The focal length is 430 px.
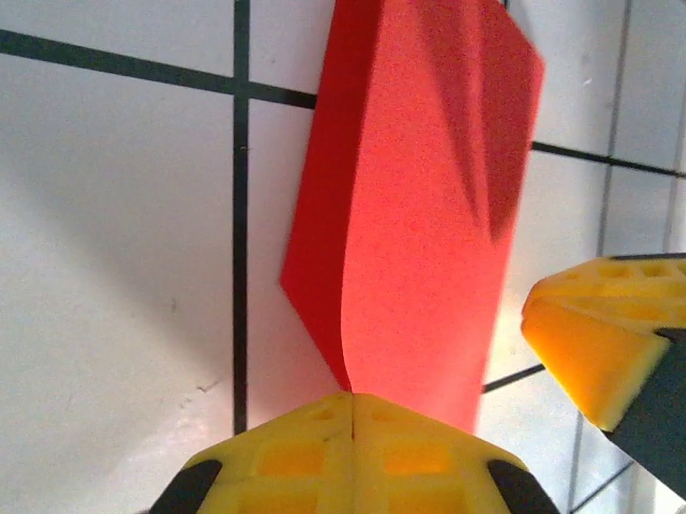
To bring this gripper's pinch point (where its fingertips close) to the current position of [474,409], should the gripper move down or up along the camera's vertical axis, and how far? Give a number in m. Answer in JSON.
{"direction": "down", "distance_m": 0.026}

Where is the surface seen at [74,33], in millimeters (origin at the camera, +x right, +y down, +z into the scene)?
(-50, -42, 78)

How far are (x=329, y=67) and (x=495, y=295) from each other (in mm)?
107

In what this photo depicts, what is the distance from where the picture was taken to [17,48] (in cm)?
7.4

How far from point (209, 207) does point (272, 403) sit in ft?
0.180

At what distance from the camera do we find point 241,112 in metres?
0.099

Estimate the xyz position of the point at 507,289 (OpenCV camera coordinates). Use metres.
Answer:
(0.069, 0.013, 0.175)

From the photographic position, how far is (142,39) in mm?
85

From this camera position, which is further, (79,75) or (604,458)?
(604,458)

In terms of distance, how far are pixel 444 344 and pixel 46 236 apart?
0.399ft

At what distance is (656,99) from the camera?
240mm

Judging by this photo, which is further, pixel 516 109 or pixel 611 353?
pixel 516 109

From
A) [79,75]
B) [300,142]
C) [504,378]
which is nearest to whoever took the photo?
[79,75]

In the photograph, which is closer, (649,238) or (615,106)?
(615,106)

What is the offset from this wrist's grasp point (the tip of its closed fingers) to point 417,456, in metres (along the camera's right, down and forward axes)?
(0.012, 0.000, -0.021)

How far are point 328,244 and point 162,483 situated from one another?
0.070 metres

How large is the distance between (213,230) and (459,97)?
8.9 cm

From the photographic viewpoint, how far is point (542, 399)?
206mm

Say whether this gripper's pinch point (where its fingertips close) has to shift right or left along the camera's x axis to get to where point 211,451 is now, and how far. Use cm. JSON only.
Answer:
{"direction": "left", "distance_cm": 2.2}

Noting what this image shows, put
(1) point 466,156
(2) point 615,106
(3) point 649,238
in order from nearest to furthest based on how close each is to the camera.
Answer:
(1) point 466,156
(2) point 615,106
(3) point 649,238

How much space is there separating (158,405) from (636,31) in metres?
0.270

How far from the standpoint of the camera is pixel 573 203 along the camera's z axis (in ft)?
0.651

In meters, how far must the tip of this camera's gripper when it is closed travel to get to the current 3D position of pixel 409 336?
0.050

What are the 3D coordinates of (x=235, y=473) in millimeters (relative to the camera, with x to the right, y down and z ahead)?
(-15, 31, 61)

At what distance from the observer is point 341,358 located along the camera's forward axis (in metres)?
0.121

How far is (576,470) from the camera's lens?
24.1 cm

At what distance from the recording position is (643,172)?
243 millimetres
